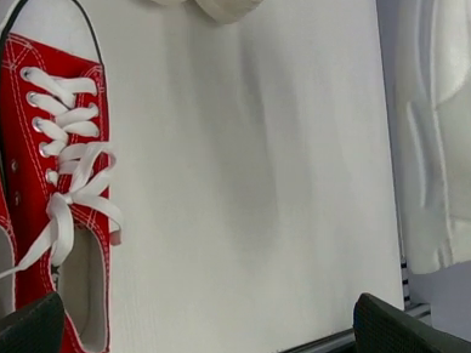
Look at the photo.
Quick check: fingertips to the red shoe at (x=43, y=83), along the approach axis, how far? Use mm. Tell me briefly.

Still 180 mm.

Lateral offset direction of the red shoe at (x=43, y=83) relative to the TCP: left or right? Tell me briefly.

Confirmed: left.

